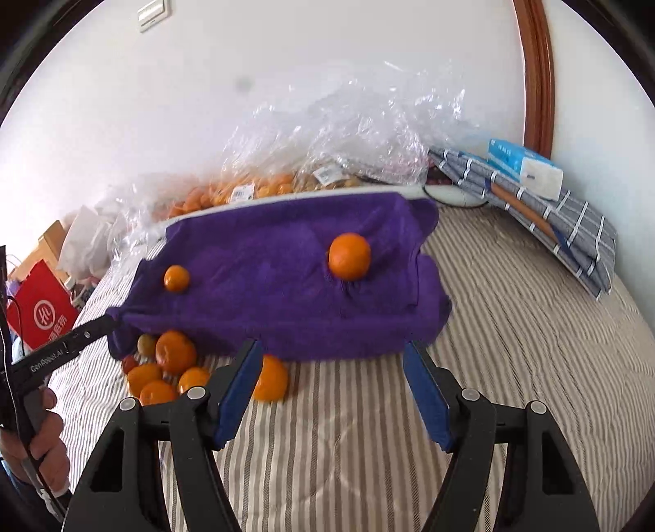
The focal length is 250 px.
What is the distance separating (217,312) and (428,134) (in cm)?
34.3

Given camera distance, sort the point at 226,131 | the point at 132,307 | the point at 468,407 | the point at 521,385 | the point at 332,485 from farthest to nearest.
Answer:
the point at 226,131, the point at 132,307, the point at 521,385, the point at 332,485, the point at 468,407

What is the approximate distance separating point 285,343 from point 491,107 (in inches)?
23.19

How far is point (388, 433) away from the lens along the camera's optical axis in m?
0.144

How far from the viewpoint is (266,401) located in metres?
0.163

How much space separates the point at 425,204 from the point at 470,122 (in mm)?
296

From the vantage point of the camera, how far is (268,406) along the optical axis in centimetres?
16.9

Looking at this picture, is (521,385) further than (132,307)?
No

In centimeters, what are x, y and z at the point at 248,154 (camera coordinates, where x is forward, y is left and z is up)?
(42.0, 15.9, 23.6)

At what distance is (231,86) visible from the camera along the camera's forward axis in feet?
1.161

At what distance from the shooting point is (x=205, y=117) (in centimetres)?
38.9

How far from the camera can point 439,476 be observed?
0.114m

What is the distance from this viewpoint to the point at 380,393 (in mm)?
166

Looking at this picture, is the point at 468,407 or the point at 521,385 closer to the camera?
the point at 468,407

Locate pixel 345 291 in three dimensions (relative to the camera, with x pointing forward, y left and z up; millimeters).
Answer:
(230, -12, -12)

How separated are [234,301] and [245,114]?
37.7 centimetres

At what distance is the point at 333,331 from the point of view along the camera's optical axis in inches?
6.85
